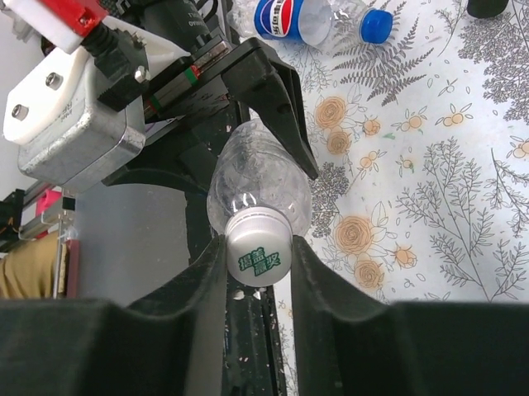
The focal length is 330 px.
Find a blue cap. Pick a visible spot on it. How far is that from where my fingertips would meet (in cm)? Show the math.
Where the fingertips would meet: at (261, 243), depth ~ 14.9 cm
Blue cap: at (376, 25), depth ~ 31.8 cm
Ahead = object depth - fingertip depth = 31.8 - 14.9 = 16.9 cm
Right of the fingertips ~ 11.2 cm
Down from the fingertips ~ -19.4 cm
Distance = sqrt(ahead**2 + right**2 + down**2) = sqrt(16.9**2 + 11.2**2 + (-19.4)**2) = 28.1 cm
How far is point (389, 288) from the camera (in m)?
0.302
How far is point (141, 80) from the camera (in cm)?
10.8
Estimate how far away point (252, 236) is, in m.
0.135
